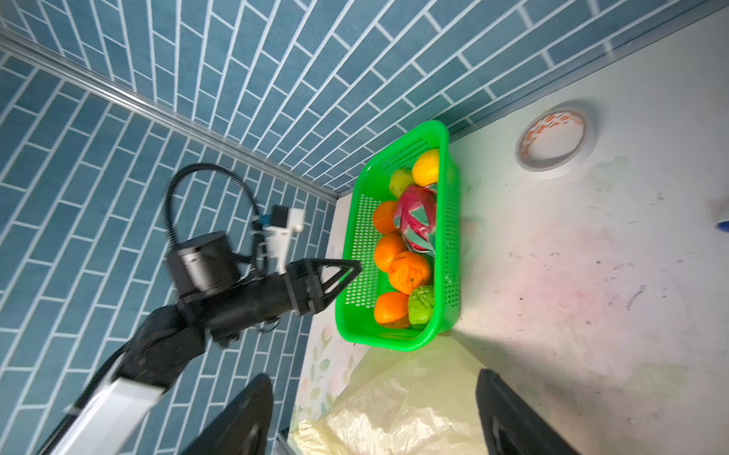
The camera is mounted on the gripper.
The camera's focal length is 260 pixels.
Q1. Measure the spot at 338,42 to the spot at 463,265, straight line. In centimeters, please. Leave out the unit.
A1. 41.4

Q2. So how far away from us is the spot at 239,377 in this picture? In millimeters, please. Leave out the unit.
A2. 728

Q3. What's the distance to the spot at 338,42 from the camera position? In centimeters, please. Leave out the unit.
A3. 43.3

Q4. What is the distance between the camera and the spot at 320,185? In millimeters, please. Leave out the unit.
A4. 935

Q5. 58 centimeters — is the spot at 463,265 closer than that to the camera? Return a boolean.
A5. True

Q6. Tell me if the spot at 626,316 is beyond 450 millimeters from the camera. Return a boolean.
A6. False

